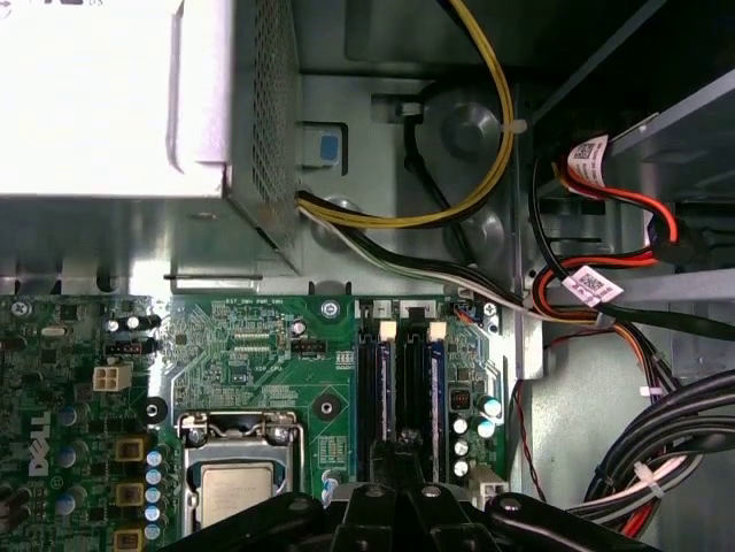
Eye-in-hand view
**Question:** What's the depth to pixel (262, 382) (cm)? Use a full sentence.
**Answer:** Pixel (262, 382) appears at a camera distance of 20.1 centimeters.

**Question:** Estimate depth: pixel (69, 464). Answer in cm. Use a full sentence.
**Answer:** The range from the camera to pixel (69, 464) is 18.8 centimeters.

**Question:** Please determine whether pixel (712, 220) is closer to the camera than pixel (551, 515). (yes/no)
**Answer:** No

